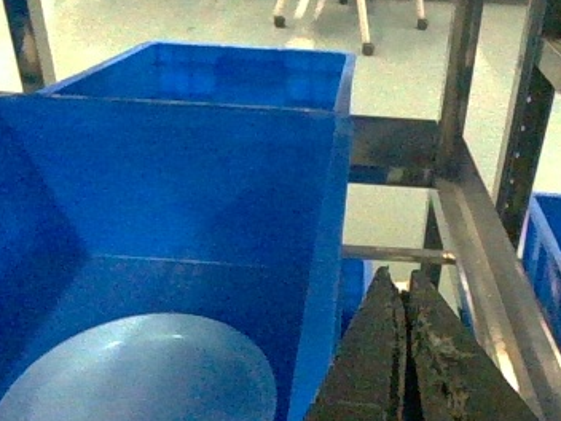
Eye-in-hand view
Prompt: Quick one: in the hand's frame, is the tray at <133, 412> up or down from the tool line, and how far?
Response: 0.322 m down

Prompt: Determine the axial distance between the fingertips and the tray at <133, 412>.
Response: 0.218 m

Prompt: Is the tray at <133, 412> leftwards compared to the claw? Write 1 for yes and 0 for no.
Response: 1

